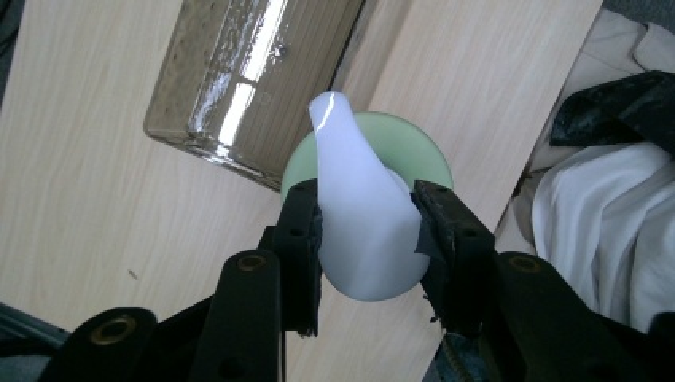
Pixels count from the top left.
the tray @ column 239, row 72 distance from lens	0.385 m
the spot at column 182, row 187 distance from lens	0.412 m
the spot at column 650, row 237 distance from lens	0.344 m
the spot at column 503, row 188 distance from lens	0.378 m
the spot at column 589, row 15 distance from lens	0.348 m
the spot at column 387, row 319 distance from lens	0.412 m
